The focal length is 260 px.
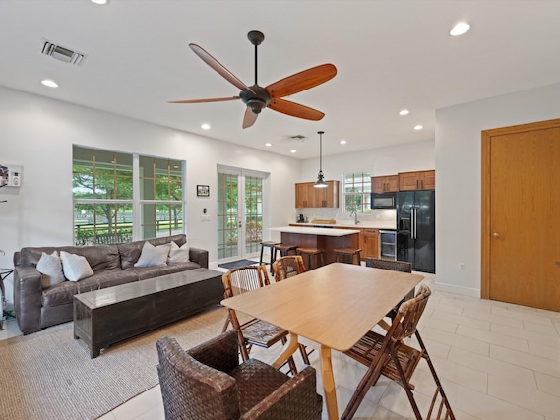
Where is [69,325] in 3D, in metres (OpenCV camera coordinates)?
(-2.35, 1.29, 3.09)

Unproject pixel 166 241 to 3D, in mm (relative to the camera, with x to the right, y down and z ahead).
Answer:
(-1900, 531, 4575)

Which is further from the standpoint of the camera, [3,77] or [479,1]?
[3,77]

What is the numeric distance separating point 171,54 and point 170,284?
7.99 feet

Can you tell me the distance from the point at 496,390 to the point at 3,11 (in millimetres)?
4637

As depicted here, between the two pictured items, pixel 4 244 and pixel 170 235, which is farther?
pixel 170 235

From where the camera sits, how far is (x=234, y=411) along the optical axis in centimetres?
93

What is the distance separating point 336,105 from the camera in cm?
379

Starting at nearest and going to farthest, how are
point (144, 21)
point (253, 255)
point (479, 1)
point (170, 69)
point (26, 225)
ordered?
point (479, 1)
point (144, 21)
point (170, 69)
point (26, 225)
point (253, 255)

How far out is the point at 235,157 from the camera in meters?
6.19

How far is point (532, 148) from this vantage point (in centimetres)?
319

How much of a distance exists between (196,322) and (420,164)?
18.1ft

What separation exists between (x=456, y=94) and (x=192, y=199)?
185 inches

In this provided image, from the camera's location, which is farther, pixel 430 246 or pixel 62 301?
pixel 430 246

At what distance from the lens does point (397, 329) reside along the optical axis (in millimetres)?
1409

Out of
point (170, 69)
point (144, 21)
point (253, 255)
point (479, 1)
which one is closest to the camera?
point (479, 1)

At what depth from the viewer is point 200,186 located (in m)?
5.48

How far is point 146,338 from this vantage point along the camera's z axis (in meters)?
2.75

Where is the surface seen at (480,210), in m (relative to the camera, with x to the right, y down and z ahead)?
(2.80, 0.00, 3.54)

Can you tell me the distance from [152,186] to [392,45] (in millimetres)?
4376

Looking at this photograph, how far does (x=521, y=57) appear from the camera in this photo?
2.53 meters

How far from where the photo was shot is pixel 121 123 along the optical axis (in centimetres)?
444

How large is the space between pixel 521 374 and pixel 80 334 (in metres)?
3.86
